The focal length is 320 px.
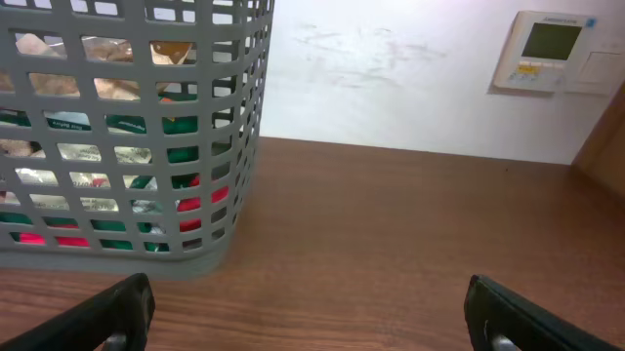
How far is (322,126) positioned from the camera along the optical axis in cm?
61.4

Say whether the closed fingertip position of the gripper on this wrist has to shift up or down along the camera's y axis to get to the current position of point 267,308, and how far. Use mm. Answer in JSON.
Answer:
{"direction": "down", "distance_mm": 87}

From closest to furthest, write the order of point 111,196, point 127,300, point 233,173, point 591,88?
1. point 127,300
2. point 111,196
3. point 233,173
4. point 591,88

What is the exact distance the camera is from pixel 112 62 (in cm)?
17.0

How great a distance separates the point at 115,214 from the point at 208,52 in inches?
5.88

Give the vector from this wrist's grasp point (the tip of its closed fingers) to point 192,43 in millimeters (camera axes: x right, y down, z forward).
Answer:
(-69, -112, 91)

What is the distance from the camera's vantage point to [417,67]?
21.89 inches

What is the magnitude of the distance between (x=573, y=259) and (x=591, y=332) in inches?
4.54

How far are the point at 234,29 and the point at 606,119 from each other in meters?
0.722

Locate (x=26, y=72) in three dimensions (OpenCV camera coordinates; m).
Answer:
(-0.155, -0.056, 0.172)

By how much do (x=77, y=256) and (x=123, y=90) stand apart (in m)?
0.181

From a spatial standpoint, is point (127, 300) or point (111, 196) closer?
point (127, 300)

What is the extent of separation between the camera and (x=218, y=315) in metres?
0.275

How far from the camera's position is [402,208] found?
0.451 m

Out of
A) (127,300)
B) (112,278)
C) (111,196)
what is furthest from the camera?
(112,278)

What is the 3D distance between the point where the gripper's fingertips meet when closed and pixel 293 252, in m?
0.264

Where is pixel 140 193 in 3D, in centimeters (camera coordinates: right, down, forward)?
(-12.3, 1.4, 22.9)

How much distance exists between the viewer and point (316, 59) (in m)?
0.552

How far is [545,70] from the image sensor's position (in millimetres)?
546

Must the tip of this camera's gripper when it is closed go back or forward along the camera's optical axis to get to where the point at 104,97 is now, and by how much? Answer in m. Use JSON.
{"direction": "forward", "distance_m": 0.095}

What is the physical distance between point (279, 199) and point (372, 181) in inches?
6.24

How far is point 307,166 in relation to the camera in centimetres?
53.4

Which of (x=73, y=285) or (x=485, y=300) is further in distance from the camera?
(x=73, y=285)

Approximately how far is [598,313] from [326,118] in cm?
46.0

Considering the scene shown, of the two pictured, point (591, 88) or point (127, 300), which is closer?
point (127, 300)

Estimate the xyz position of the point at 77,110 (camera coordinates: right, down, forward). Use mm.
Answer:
(-137, -38, 185)

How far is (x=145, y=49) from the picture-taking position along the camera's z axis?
0.539 feet
